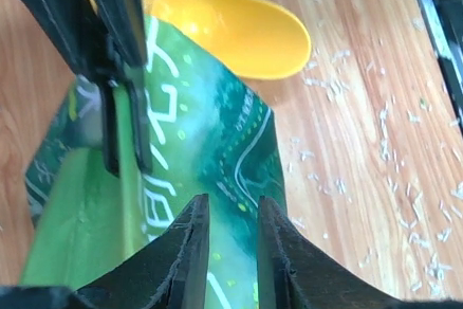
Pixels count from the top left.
Query: Depth of the green bag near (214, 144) from the viewer? Use centimeters. Digits only.
Result: 24.9
Query: Lateral offset, tool tip to the green bag? Use centimeters.
Result: 1.1 left
